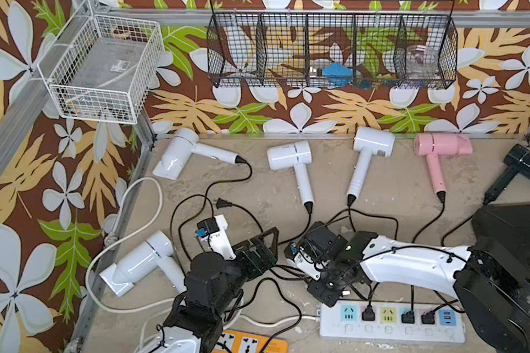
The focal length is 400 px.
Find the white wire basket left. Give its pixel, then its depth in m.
(104, 70), 0.865 m
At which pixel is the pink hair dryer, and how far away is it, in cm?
(431, 145), 113.6 cm
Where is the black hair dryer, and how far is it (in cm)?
(524, 160), 110.9 cm
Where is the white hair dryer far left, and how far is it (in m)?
(183, 143), 1.142 m
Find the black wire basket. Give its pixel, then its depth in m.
(261, 43), 0.983 m
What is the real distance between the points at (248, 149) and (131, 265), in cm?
46.2
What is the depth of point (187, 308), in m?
0.677
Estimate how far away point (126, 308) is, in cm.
88.8
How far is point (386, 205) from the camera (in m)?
1.074
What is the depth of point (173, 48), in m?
1.035
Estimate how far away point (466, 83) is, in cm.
112.8
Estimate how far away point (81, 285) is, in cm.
93.1
